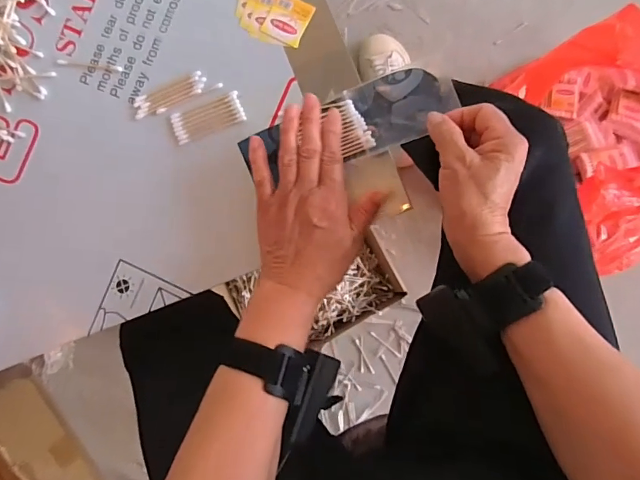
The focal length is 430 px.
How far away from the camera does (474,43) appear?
826mm

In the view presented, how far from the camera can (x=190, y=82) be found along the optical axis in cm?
41.6

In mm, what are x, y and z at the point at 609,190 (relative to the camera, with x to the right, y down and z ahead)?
(384, -68, 577)

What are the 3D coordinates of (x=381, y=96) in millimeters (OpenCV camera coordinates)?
(58, -137, 400)

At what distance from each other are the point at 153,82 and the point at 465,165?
1.036ft

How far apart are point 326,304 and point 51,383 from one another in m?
0.615

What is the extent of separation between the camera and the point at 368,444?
1.437 ft

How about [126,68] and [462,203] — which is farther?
[126,68]

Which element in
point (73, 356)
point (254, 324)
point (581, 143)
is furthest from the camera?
point (73, 356)

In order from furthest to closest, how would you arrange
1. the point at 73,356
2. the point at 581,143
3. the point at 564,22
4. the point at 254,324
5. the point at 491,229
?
1. the point at 73,356
2. the point at 564,22
3. the point at 581,143
4. the point at 254,324
5. the point at 491,229

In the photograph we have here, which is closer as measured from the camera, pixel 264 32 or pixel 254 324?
pixel 254 324

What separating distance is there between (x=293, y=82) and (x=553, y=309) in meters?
0.293

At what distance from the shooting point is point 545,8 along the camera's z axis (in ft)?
2.642

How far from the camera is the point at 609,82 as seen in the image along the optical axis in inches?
26.95

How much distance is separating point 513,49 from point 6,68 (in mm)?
831

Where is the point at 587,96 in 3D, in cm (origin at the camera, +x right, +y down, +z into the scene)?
(43.7, -23.6, 69.3)

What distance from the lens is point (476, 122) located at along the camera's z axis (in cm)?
34.2

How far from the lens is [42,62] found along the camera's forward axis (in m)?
0.434

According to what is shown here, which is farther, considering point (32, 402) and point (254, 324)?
point (32, 402)

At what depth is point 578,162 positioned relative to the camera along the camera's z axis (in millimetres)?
683

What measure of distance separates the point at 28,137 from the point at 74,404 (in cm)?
72.8

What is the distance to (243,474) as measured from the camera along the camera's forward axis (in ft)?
0.987

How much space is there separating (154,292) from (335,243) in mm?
200
